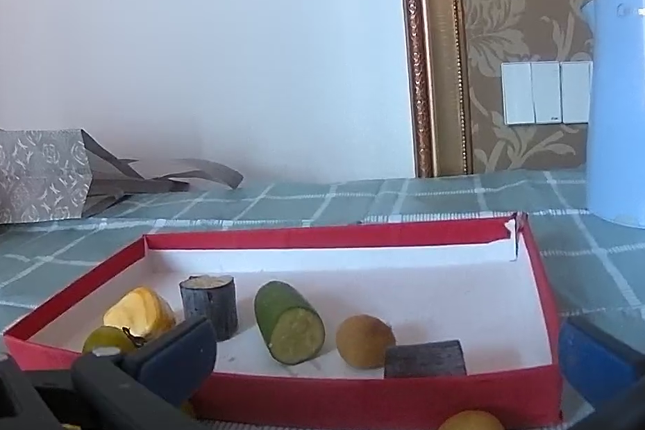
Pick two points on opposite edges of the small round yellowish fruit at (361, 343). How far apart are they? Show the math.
True span ~ 3.0 cm
Opposite edges: (350, 365), (376, 317)
Span in pixels = sqrt((376 - 350)**2 + (365 - 317)**2) = 55 px
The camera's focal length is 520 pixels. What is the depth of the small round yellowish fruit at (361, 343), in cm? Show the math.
Depth = focal length * true span / span in pixels = 520 * 3.0 / 55 = 28.4 cm
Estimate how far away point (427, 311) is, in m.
0.327
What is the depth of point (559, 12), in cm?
70.4
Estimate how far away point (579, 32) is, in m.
0.708
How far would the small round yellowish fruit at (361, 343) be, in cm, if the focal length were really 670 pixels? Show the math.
Depth = focal length * true span / span in pixels = 670 * 3.0 / 55 = 36.5 cm
